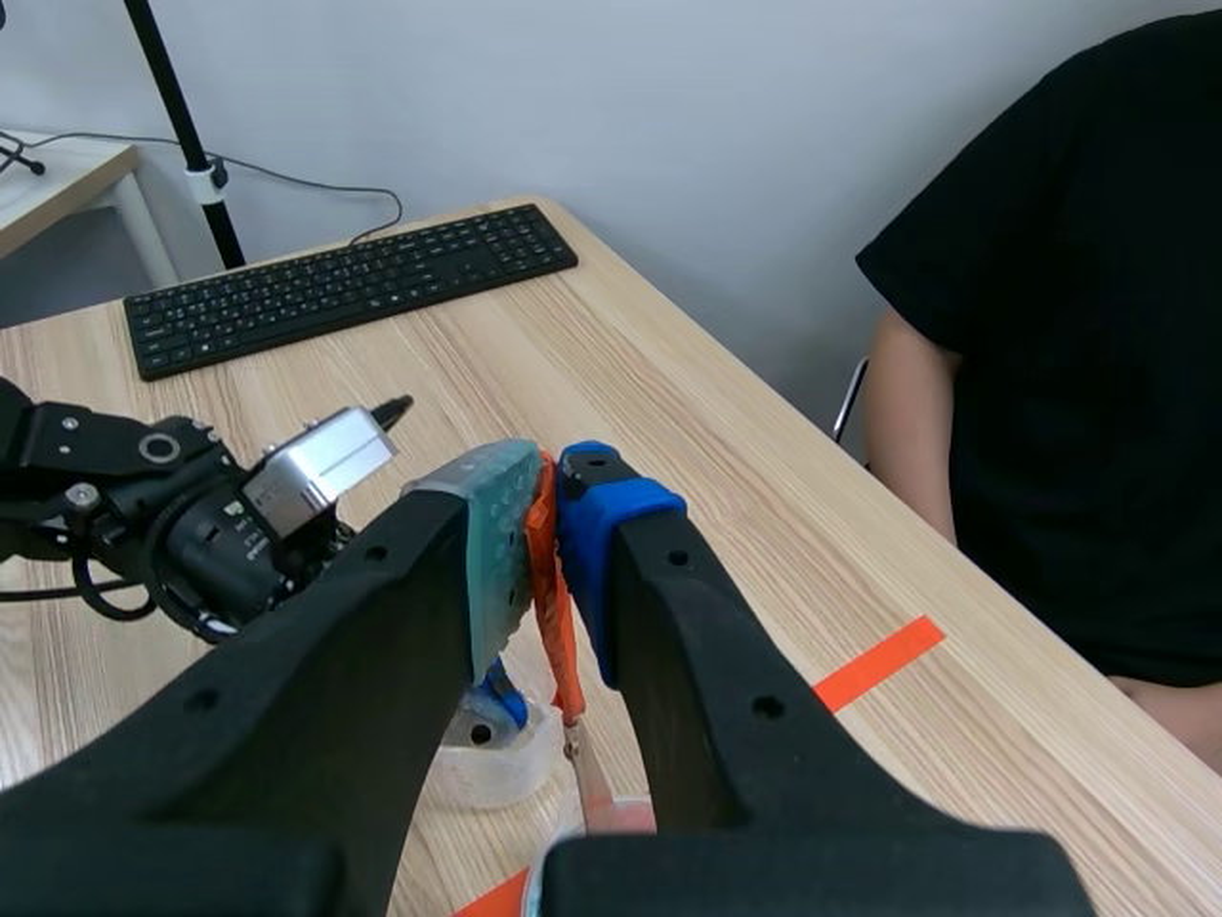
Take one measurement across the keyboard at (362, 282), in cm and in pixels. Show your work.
Physical size ≈ 42.1 cm
Opposite edges: (132, 341), (559, 232)
Size in the image = √((559 − 132)² + (341 − 232)²) = 441 px
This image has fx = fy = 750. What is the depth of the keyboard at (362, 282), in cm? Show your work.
Depth = focal length × physical size / size in the image = 750 × 42.1 / 441 = 71.6 cm
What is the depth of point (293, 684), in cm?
6.6
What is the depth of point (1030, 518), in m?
0.629
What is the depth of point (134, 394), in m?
0.631
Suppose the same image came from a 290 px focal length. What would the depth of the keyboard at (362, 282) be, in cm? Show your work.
Depth = focal length × physical size / size in the image = 290 × 42.1 / 441 = 27.7 cm
